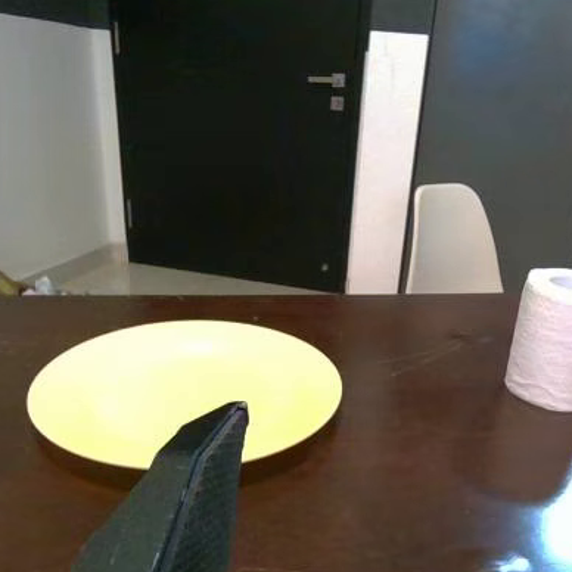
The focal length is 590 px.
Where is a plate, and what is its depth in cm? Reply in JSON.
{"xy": [120, 392], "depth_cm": 43.0}
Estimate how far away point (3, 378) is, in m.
0.442
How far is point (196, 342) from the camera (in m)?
0.503
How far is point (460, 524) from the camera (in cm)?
33.7
